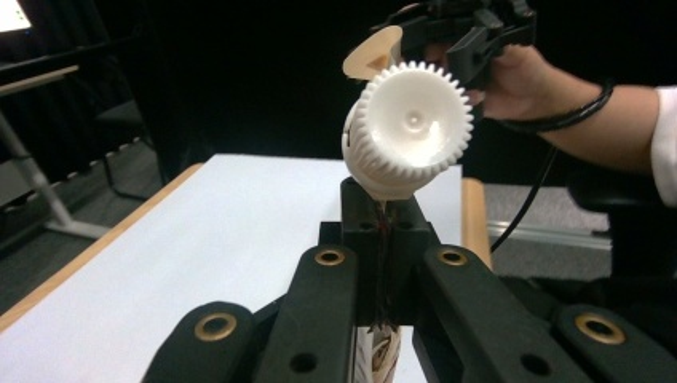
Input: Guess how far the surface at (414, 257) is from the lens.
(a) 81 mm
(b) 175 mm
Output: (a)
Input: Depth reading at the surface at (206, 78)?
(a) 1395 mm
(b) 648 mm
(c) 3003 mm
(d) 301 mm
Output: (a)
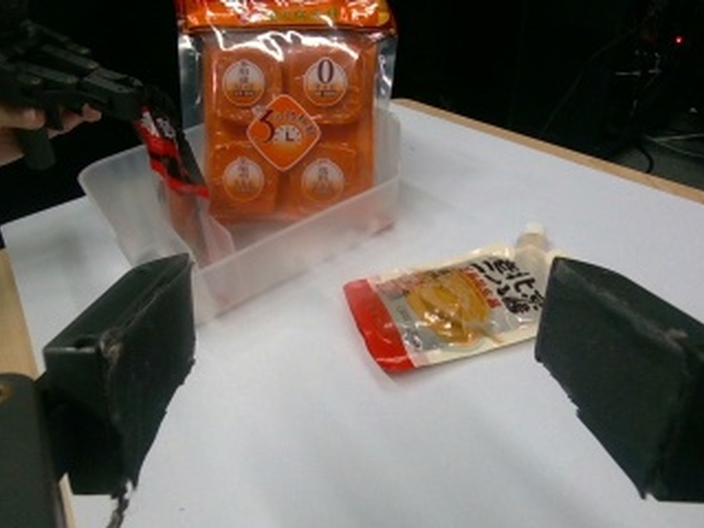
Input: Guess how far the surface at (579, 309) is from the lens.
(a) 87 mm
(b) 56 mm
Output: (a)
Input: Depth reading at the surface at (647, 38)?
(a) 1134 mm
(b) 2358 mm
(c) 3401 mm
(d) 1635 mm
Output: (d)
